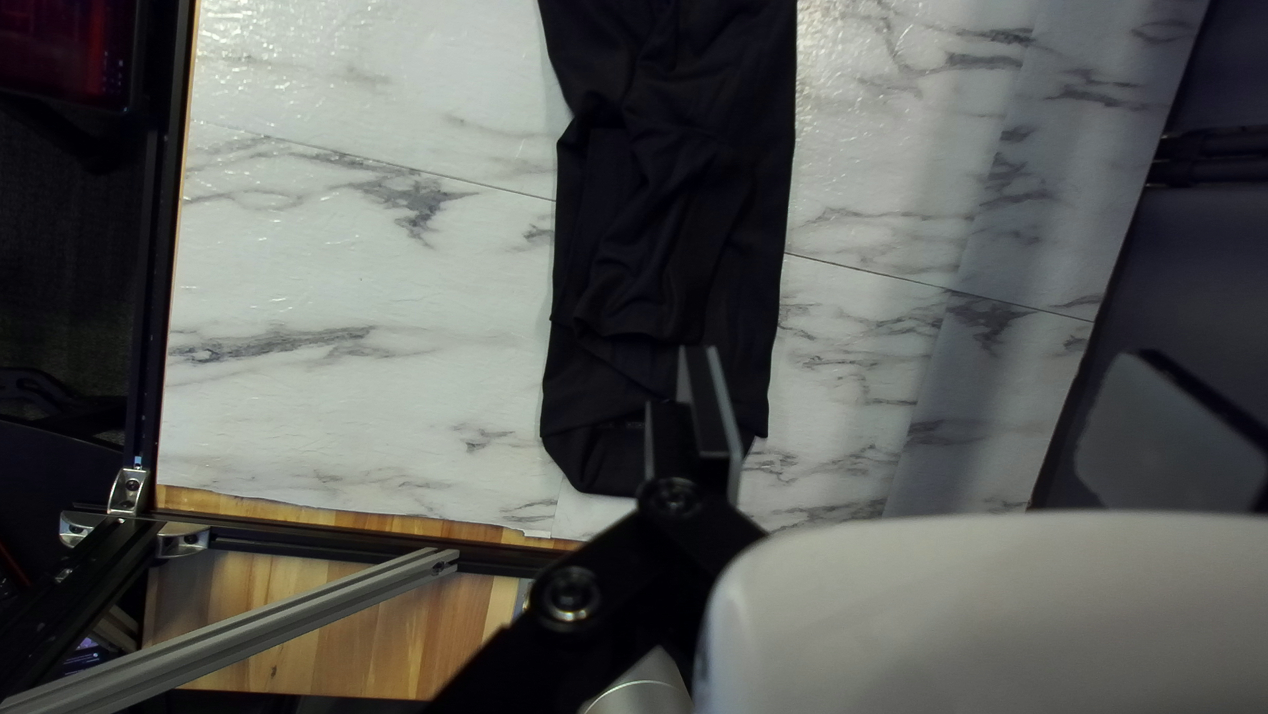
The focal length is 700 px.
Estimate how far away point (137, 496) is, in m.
0.52
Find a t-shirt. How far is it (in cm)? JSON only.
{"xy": [673, 227], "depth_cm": 50.2}
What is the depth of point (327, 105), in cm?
48.8
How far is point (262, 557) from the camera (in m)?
0.56
